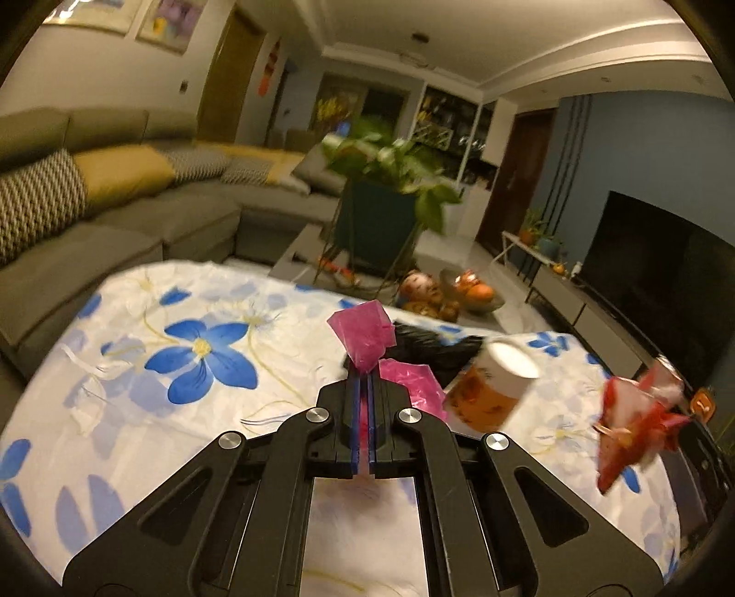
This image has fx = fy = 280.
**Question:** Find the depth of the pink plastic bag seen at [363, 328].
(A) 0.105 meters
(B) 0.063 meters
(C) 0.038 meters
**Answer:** A

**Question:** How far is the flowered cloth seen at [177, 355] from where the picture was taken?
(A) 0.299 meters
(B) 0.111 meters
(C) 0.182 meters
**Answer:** C

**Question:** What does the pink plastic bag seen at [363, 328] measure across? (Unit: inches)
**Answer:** 0.8 inches.

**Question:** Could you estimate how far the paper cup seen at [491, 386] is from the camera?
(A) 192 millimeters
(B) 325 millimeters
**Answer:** A

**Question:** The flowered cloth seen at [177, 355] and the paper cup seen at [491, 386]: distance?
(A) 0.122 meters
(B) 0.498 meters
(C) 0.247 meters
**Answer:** C

